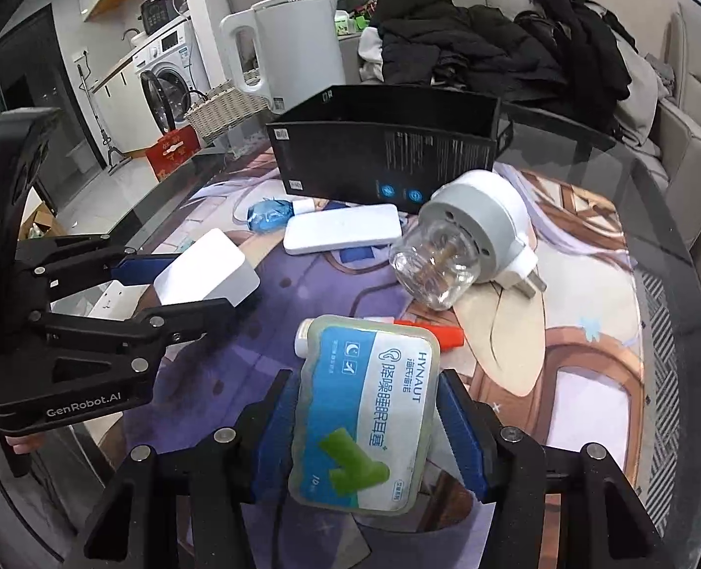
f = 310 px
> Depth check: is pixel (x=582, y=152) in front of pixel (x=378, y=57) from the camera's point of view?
Yes.
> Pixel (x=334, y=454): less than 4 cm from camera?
No.
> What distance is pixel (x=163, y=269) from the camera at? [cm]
About 15.9 cm.
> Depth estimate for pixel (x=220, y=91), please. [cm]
About 107.1 cm.
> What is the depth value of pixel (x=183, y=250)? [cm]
About 24.2 cm.
